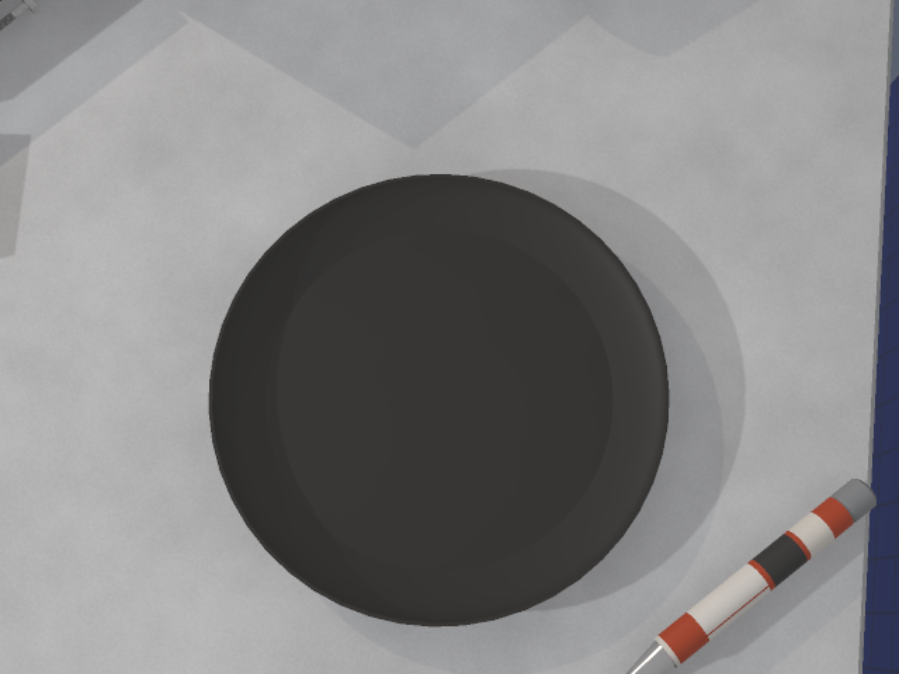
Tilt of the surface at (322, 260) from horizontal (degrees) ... 18
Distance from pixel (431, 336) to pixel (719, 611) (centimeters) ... 12
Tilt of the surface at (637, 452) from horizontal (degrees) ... 24
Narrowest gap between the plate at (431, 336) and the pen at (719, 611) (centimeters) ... 3
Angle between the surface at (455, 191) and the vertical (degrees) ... 59
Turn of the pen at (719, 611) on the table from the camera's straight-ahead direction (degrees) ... 53
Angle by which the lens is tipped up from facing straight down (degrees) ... 14
